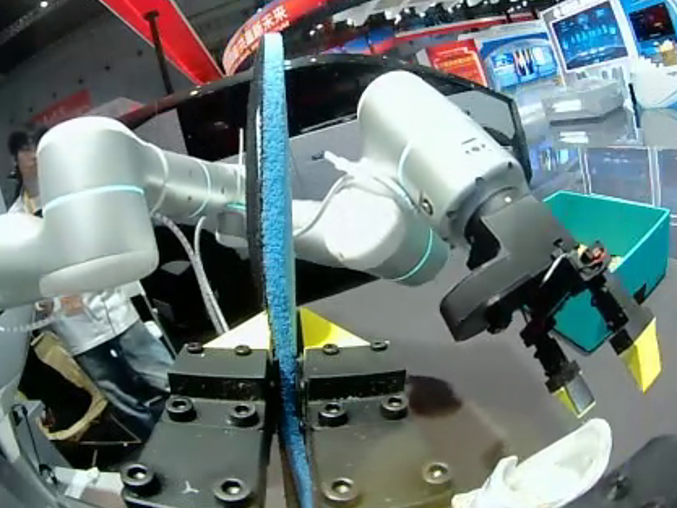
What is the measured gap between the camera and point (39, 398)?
1.256 metres

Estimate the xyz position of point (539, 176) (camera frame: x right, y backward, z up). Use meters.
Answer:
(3.573, -5.191, 1.153)

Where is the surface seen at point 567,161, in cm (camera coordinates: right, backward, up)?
(420.0, -506.0, 138.4)

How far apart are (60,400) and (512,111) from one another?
404.6 cm

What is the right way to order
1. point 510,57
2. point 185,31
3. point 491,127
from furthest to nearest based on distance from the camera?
1. point 510,57
2. point 185,31
3. point 491,127

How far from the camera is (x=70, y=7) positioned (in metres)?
3.542

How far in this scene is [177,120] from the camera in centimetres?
229.1

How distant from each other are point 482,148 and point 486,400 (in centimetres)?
41.5

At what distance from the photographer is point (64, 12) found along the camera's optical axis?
3543 mm

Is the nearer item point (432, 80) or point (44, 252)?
point (44, 252)

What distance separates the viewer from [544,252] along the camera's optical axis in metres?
0.213

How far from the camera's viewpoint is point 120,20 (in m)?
4.573

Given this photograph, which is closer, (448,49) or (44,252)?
(44,252)

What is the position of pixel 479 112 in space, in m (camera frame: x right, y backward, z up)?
(1.277, -2.649, 1.153)

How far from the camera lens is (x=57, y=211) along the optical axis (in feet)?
0.844

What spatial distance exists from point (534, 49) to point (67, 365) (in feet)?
30.743

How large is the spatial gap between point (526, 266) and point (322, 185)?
2428mm

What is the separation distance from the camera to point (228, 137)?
2419 millimetres

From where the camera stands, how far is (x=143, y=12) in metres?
4.430

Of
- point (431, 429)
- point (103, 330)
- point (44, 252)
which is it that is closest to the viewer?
point (44, 252)

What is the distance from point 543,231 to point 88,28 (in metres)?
7.895

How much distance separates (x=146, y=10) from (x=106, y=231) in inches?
269.97

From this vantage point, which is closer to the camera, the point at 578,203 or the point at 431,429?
the point at 431,429
